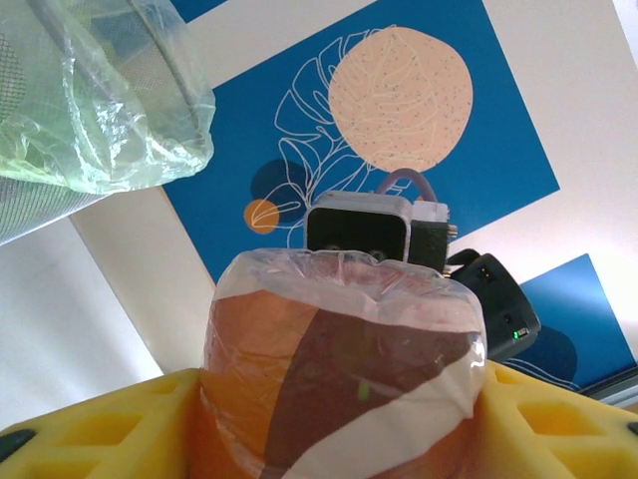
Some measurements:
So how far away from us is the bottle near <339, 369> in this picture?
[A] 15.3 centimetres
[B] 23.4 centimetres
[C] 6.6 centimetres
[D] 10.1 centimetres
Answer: C
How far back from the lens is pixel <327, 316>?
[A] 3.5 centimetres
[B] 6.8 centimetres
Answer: B
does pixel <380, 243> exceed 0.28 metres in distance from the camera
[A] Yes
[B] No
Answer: B
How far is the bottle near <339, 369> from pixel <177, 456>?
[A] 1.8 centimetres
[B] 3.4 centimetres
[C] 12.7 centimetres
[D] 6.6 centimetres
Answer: B
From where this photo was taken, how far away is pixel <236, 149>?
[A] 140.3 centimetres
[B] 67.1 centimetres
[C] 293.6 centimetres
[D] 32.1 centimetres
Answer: B
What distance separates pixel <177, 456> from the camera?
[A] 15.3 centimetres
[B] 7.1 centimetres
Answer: B
